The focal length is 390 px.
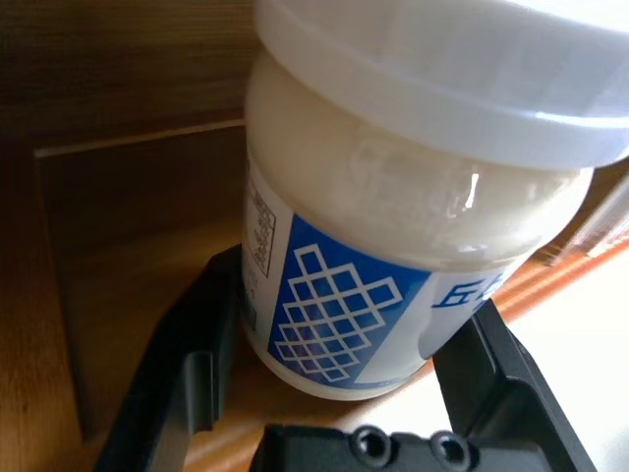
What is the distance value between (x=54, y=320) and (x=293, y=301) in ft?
0.261

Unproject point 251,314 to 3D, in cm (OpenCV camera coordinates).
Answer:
(-1.4, 1.7, 8.4)

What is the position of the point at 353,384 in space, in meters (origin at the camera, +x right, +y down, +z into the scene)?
(0.008, 0.032, 0.083)

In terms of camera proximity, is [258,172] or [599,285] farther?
[599,285]

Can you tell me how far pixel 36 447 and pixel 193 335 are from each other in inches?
2.03

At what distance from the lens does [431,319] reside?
2.60 inches

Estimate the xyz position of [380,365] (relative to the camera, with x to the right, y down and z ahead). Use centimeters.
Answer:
(1.3, 2.5, 7.6)

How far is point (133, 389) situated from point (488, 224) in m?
0.061

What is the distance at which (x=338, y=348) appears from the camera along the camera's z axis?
2.90 inches

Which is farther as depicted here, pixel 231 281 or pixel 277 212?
pixel 231 281

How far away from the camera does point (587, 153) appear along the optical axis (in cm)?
5.1

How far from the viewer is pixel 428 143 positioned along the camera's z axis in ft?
0.165

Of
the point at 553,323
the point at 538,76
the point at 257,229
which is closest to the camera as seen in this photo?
the point at 538,76

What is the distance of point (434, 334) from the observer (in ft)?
0.232

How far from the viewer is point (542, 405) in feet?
0.215

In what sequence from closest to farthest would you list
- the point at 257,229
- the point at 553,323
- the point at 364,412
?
1. the point at 257,229
2. the point at 364,412
3. the point at 553,323

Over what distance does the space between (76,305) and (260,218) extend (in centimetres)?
8.0

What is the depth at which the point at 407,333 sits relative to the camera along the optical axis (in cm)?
6.9

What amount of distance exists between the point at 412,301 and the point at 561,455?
0.036 meters

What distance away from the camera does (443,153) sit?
52mm

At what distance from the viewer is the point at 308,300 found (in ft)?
0.224
